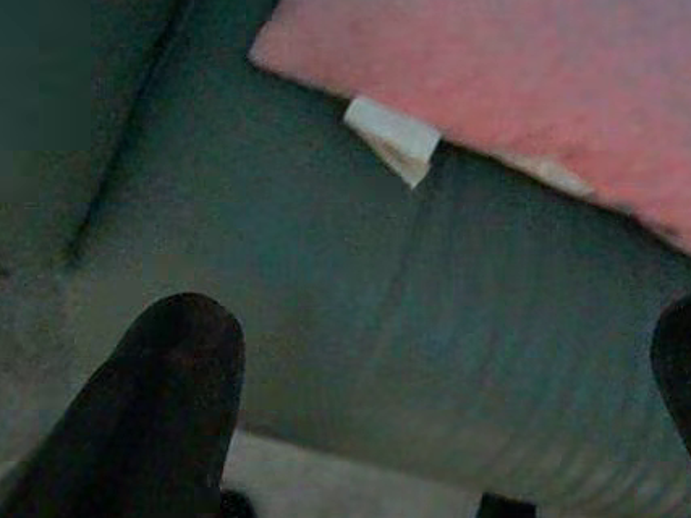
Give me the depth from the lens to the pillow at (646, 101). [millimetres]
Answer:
roughly 301 mm
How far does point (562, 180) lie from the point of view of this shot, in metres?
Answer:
roughly 0.336 m
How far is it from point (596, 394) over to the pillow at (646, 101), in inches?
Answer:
roughly 6.0 in
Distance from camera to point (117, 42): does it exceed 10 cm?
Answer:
yes
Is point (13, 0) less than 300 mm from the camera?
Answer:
yes
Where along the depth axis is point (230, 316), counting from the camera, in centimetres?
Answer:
roughly 9.9 cm
